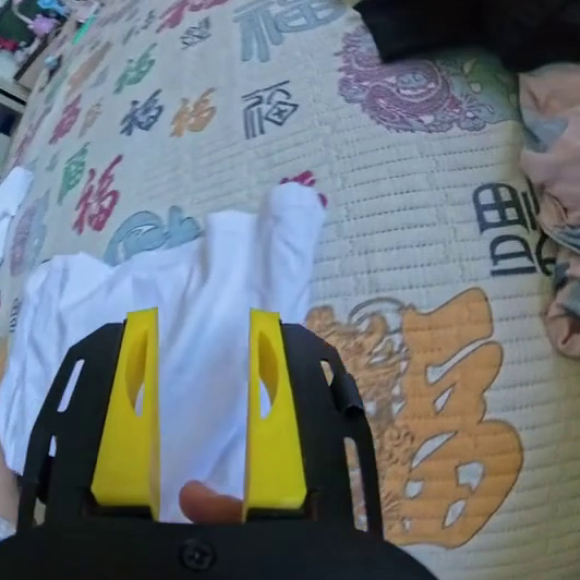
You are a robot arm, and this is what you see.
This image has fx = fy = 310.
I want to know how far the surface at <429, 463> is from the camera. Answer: 168 mm
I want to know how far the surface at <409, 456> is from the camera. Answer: 173 mm
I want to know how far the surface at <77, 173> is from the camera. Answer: 412 mm
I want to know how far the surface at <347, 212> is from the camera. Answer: 236 mm
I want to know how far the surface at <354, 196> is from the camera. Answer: 237 mm
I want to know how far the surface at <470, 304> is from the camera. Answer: 191 mm
